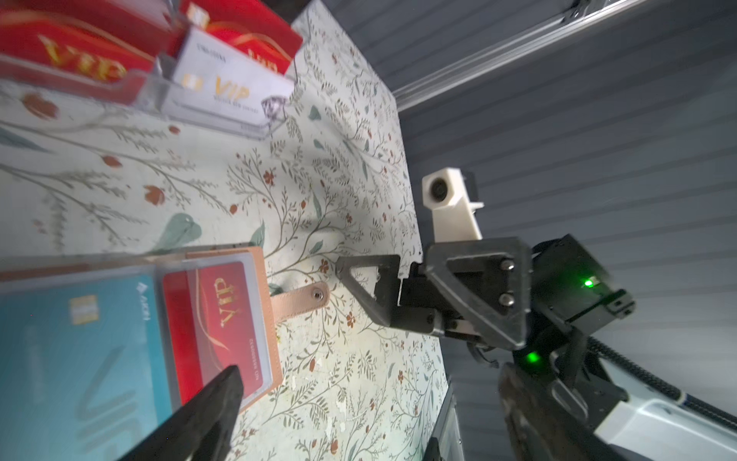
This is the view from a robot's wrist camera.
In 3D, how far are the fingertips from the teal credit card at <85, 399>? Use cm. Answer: 12.0 cm
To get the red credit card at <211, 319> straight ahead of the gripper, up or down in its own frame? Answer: Down
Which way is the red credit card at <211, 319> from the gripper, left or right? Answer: Left
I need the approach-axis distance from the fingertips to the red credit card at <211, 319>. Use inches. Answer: 2.5 in
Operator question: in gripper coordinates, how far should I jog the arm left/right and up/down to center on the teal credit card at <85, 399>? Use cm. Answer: 11.8 cm left / 2.0 cm down
